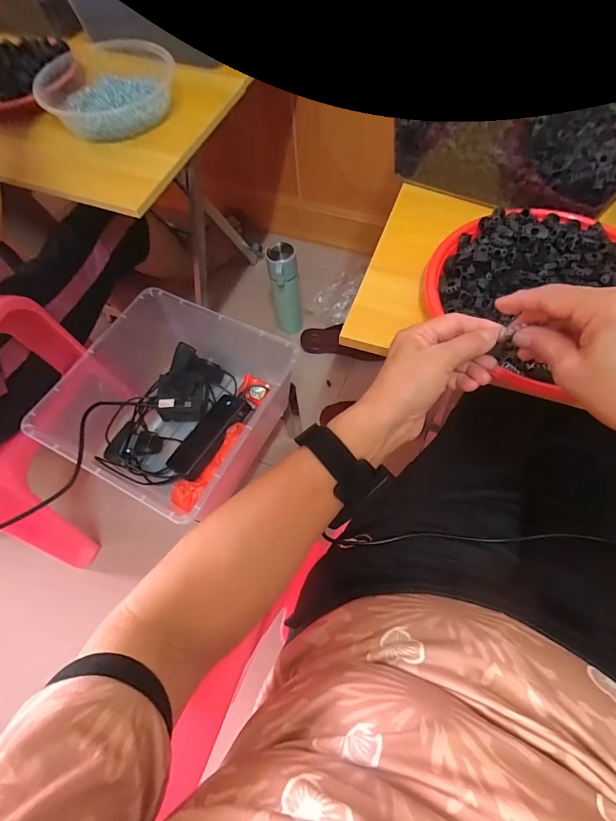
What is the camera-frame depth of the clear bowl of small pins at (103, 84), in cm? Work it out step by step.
Edges: (32, 90), (172, 90)
True size across the view ≈ 20.2 cm
Apparent size = 172 − 32 = 140 px
Focal length ≈ 400 px
Depth = focal length × true size / apparent size = 400 × 20.2 / 140 = 57.7 cm
